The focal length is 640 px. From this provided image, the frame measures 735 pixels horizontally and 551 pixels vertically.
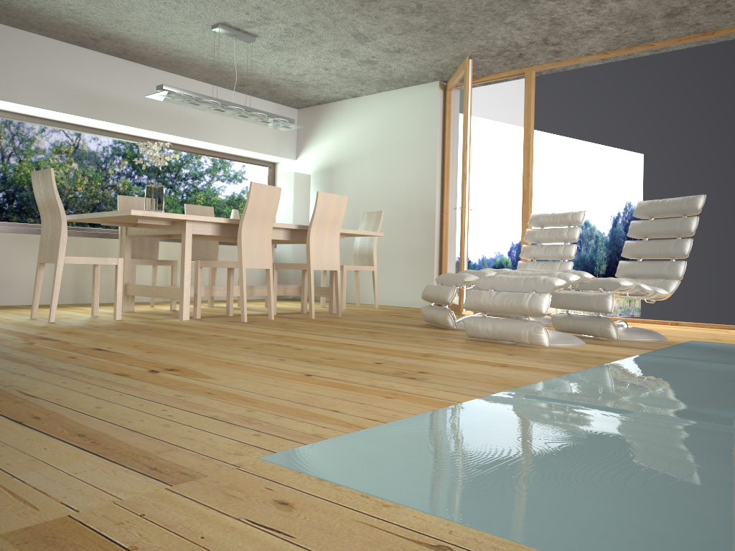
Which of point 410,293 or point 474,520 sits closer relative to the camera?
point 474,520

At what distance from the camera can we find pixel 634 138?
5.65 meters

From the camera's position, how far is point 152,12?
17.0ft

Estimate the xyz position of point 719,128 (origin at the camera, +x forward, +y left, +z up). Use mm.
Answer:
(5215, -2886, 1047)

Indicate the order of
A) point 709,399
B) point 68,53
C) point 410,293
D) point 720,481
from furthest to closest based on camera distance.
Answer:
point 410,293 → point 68,53 → point 709,399 → point 720,481

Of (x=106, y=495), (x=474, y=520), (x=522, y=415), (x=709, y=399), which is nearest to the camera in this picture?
(x=474, y=520)

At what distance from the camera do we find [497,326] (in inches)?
142

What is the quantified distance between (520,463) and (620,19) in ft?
15.4

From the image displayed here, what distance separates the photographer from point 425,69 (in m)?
6.45

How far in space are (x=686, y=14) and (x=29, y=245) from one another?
230 inches

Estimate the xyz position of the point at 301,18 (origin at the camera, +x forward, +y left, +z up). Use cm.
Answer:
(522, 54, 195)

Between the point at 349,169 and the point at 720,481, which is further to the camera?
the point at 349,169

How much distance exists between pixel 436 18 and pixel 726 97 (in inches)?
96.8

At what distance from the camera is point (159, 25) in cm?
546

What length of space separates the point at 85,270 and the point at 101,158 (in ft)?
4.24

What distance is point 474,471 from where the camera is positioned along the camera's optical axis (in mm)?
1304

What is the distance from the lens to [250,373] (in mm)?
2413

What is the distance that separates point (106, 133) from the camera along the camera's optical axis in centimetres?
668

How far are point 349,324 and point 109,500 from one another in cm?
354

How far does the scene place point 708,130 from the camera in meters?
5.27

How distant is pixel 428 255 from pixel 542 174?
4.80ft

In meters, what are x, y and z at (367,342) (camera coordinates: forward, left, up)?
(3.53, 0.00, -0.48)

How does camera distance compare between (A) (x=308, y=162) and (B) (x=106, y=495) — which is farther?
(A) (x=308, y=162)
